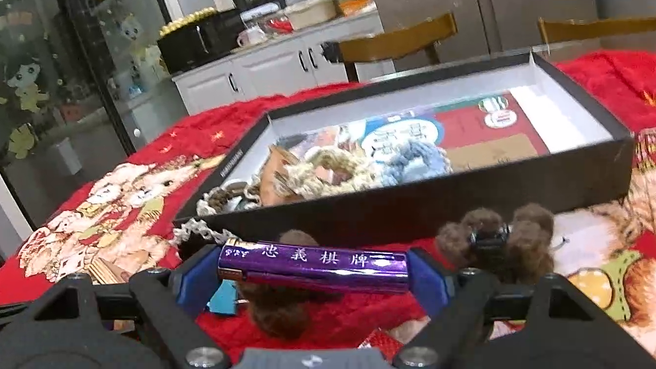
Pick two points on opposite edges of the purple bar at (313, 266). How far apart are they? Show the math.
Physical size ≈ 1.6 cm
Edges: (312, 289), (315, 246)
Apparent size = √((315 − 312)² + (289 − 246)²) = 43 px
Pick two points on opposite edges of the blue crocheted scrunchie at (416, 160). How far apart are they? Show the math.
Physical size ≈ 4.4 cm
Edges: (384, 166), (443, 154)
Apparent size = √((443 − 384)² + (166 − 154)²) = 60 px
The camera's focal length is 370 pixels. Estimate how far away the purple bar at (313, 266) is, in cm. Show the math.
Depth = focal length × physical size ÷ apparent size = 370 × 1.6 ÷ 43 = 13.8 cm
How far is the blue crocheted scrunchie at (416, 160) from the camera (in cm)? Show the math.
Depth = focal length × physical size ÷ apparent size = 370 × 4.4 ÷ 60 = 27.1 cm
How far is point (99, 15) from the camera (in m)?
1.826
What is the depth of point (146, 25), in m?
2.195
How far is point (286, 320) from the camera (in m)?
0.176
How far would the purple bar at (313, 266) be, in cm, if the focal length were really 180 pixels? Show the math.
Depth = focal length × physical size ÷ apparent size = 180 × 1.6 ÷ 43 = 6.7 cm
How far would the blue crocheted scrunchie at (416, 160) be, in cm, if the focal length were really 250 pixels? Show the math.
Depth = focal length × physical size ÷ apparent size = 250 × 4.4 ÷ 60 = 18.3 cm
